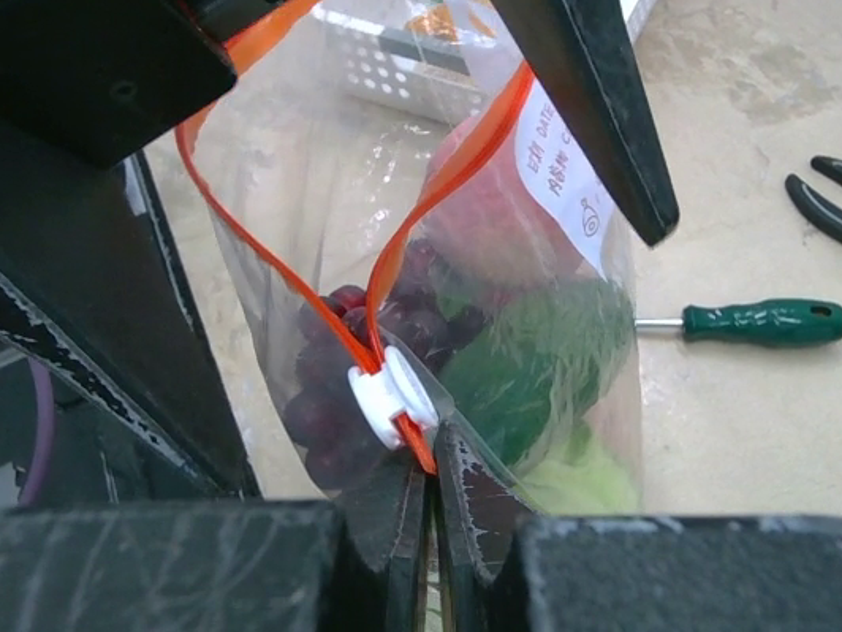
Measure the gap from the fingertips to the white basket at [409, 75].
37.3 cm
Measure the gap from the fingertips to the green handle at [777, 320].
30.0 cm
